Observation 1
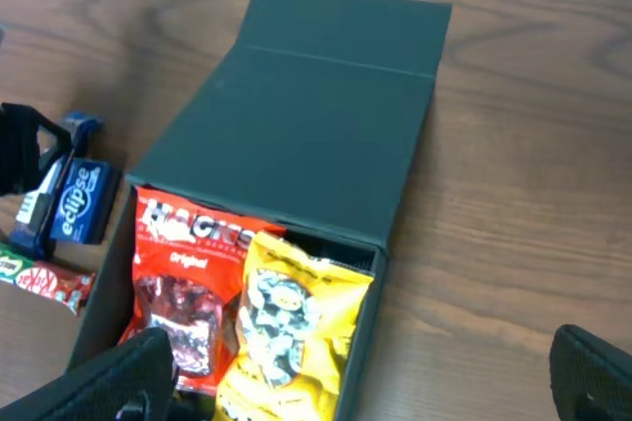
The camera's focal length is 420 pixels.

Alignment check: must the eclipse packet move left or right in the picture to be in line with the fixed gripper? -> right
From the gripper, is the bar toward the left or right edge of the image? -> left
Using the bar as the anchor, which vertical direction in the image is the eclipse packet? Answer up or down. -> up
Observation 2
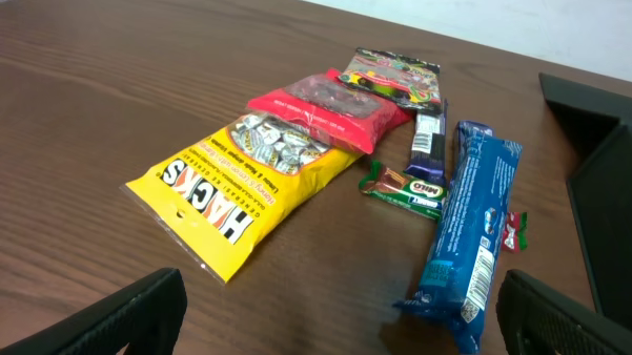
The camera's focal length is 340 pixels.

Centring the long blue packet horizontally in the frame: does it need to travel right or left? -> left
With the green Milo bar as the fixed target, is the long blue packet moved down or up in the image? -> up
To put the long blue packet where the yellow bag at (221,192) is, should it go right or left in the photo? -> left
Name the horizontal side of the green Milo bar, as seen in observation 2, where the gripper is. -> left
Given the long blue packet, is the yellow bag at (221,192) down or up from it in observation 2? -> up
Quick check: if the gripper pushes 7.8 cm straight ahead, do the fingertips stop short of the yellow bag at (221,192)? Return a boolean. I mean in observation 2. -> True
